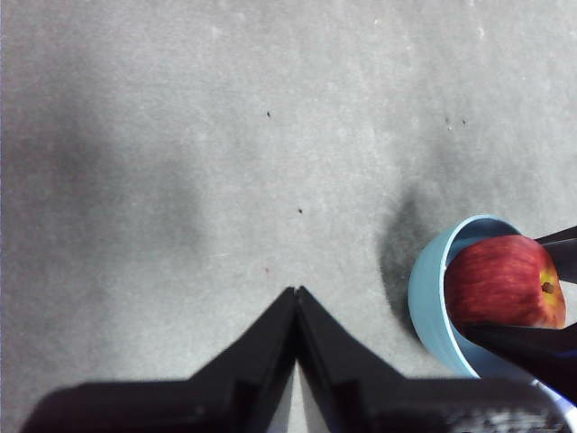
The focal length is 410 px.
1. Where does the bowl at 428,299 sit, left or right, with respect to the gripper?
Right
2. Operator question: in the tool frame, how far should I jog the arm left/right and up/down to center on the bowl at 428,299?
0.086 meters to the right and 0.070 meters down
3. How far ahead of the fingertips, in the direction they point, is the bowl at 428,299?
0.114 meters
